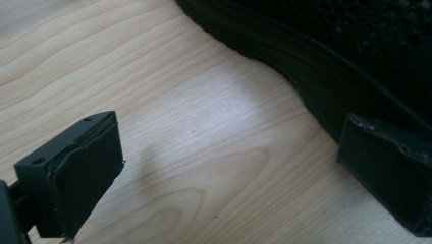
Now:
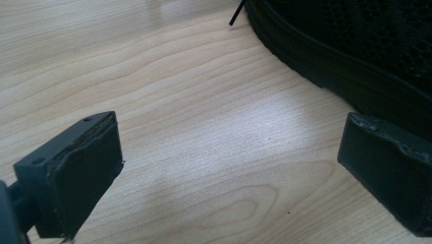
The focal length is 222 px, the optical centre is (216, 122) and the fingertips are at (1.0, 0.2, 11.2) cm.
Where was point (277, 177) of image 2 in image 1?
[203, 176]
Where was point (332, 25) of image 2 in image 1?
out of view
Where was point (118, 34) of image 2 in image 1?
[5, 23]
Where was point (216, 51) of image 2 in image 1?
[129, 30]
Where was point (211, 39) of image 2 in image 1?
[122, 16]
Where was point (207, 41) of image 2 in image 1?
[117, 19]
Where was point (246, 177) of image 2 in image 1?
[166, 182]
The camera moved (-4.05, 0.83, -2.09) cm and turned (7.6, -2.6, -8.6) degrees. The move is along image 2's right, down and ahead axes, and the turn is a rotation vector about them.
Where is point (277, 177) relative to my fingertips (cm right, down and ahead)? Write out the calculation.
In image 1: (203, 176)
Lens distortion: small
Corrected for the turn = (203, 176) rotated by (-7.6, 2.6, 8.6) degrees = (202, 206)
Parallax in x = 202 - 277 = -75 px
Pixels from centre = 202 - 216 = -14 px
Depth = (focal length * move right - pixels from centre * move ahead) / parallax = (222 * (-4.05) - (-14) * (-2.09)) / (-75) = (-899.1 - 29.26) / (-75) = -928.36 / (-75) = 12.4 cm
Right of the camera = (x - centre x) * depth / focal length = (277 - 216) * 12.4 / 222 = 3.4 cm
Down from the camera = (y - centre y) * depth / focal length = (177 - 122) * 12.4 / 222 = 3.1 cm
Offset = (right, down, depth) - fingertips = (3.4, 3.1, 12.4) - (1.0, 0.2, 11.2) = (2.4, 2.9, 1.2) cm
Would closing now pinch that exact spot? no
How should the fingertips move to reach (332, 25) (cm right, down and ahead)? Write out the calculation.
In image 1: out of view, so can't triangulate
Estimated depth ≈ 12.3 cm
Right of the camera = (x - centre x) * depth / focal length = (332 - 216) * 12.3 / 222 = 6.4 cm
Down from the camera = (y - centre y) * depth / focal length = (25 - 122) * 12.3 / 222 = -5.4 cm
Offset = (right, down, depth) - fingertips = (6.4, -5.4, 12.3) - (1.0, 0.2, 11.2) = (5.4, -5.6, 1.1) cm
Would closing now pinch that exact spot? no
